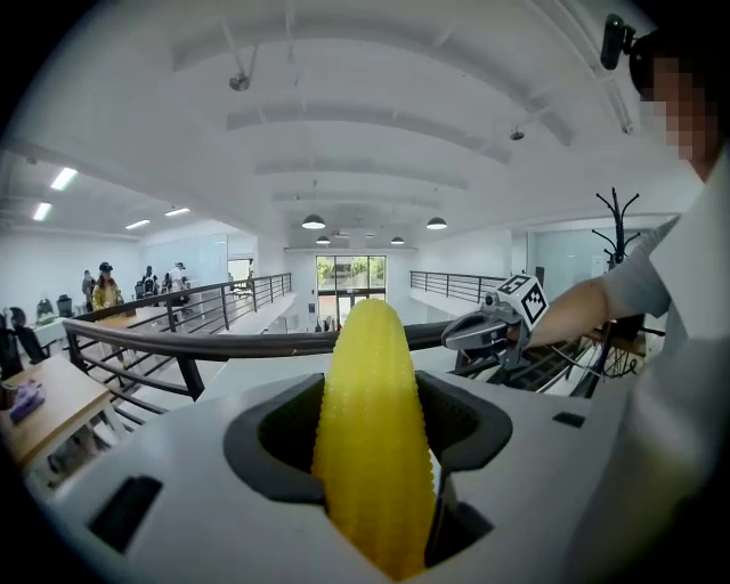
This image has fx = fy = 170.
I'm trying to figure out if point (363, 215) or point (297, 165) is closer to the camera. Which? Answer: Point (297, 165)
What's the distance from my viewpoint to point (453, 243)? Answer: 577 centimetres
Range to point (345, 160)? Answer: 308 centimetres
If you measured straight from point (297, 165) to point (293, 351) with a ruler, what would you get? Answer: 413 centimetres
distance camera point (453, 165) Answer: 306 centimetres
